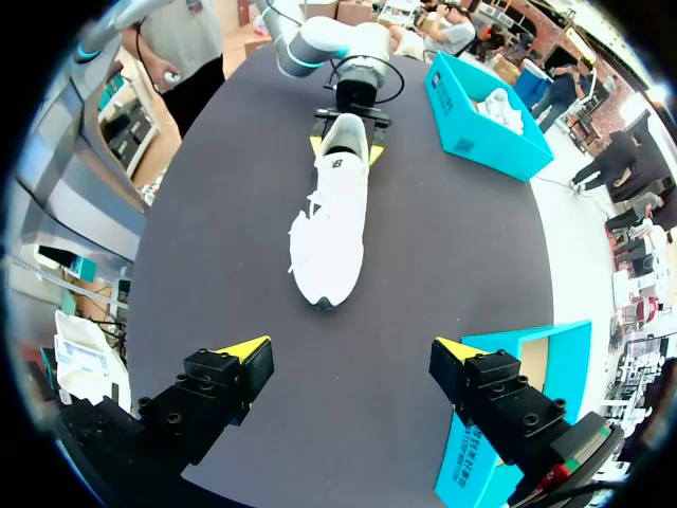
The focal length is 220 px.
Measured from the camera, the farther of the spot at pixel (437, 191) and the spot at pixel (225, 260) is the spot at pixel (437, 191).
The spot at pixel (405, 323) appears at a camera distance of 0.339 meters.
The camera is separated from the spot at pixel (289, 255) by 0.341 meters.
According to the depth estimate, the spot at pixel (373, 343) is 0.324 meters from the camera.
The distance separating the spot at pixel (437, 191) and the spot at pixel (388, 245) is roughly 0.167 meters.
